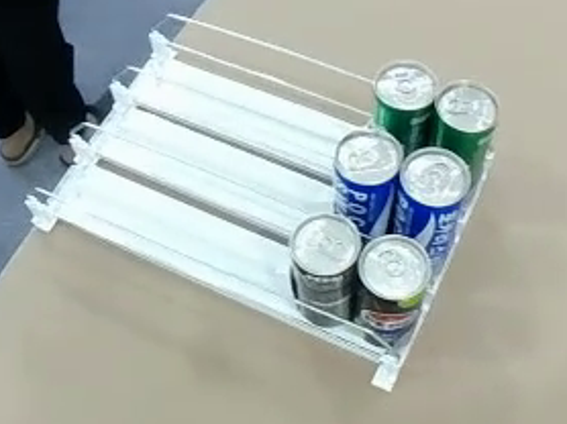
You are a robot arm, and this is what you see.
* **the point at column 137, row 1 distance from viewpoint:** 83.4 inches
* **the point at column 457, row 141 z-depth:** 22.5 inches
* **the point at column 396, row 369 distance from lens:** 23.6 inches
* **the point at column 249, row 225 depth estimate:** 27.0 inches
* **depth at the point at column 162, row 272:** 26.3 inches
* **the point at column 249, row 225 distance from the point at column 137, row 1:** 63.9 inches
* **estimated depth of the point at column 553, row 178:** 27.3 inches
